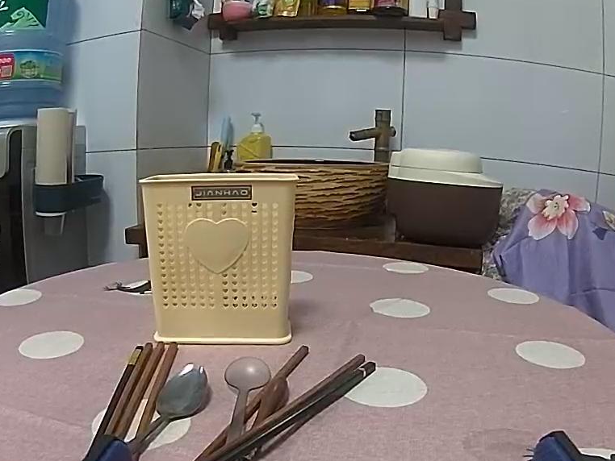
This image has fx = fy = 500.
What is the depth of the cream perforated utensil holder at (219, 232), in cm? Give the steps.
True size ≈ 12.9 cm
Edges: (149, 258), (290, 258)
Size in the image = 290 - 149 = 141 px
Depth = focal length × true size / size in the image = 500 × 12.9 / 141 = 45.7 cm
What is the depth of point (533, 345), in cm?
47.8
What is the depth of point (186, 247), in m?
0.427
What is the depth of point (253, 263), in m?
0.440
